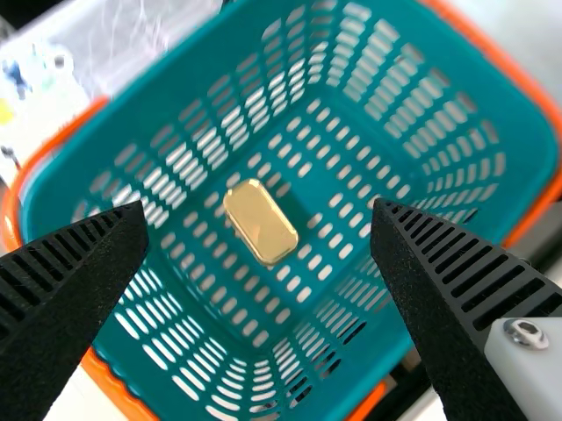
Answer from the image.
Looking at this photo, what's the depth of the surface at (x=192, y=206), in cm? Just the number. 39.4
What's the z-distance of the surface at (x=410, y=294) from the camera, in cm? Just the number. 9.4
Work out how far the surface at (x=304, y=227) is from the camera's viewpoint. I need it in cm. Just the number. 39.2
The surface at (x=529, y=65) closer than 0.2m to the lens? No
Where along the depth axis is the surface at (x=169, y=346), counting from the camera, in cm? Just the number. 28.9
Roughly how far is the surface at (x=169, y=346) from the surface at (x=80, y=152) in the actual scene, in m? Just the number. 0.172
